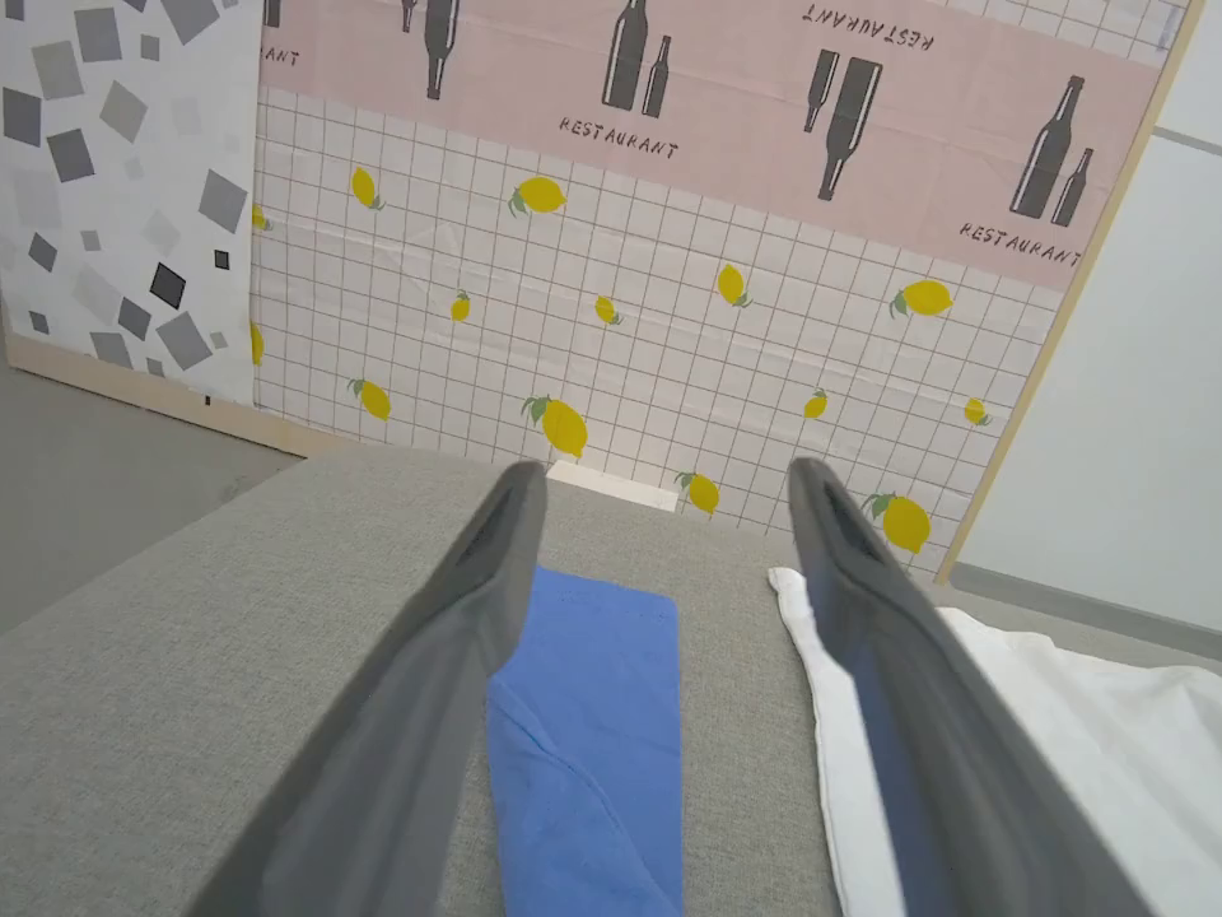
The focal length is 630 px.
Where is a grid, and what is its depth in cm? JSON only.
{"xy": [691, 380], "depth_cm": 101.2}
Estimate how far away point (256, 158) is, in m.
0.98
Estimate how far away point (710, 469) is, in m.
1.06
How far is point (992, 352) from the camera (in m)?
0.93
